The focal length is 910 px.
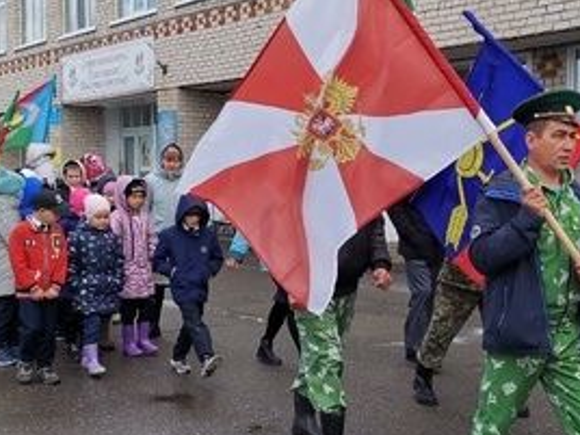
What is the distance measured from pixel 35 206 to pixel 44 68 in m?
17.2

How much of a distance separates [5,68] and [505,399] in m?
23.7

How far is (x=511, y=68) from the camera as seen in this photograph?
16.8 ft

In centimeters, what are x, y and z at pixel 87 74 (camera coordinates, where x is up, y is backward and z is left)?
(316, -2083, 444)

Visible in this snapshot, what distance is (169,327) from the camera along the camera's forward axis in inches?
343

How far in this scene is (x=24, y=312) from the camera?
6.58 metres

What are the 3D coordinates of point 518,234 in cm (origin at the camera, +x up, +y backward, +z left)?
(-6, -332, -85)

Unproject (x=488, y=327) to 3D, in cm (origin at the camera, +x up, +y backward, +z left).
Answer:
(-44, -352, -78)

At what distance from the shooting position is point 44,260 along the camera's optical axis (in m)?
6.58

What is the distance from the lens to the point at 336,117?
13.0 ft

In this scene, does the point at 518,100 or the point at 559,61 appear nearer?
the point at 518,100

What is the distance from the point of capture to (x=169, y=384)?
6.35 metres

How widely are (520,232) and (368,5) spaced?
1.21 m

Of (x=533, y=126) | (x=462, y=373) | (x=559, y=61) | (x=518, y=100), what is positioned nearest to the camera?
(x=533, y=126)

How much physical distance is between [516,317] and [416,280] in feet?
10.3

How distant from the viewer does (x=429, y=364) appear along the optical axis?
5679 millimetres

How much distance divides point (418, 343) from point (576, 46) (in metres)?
6.22

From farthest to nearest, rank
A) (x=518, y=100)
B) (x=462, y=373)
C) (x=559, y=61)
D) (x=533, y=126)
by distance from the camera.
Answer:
1. (x=559, y=61)
2. (x=462, y=373)
3. (x=518, y=100)
4. (x=533, y=126)

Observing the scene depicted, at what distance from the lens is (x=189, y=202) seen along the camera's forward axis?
21.7 feet

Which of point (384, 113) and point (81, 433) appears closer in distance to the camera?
point (384, 113)

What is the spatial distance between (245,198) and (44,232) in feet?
9.45

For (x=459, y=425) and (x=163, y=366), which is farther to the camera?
(x=163, y=366)

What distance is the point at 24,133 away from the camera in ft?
33.0
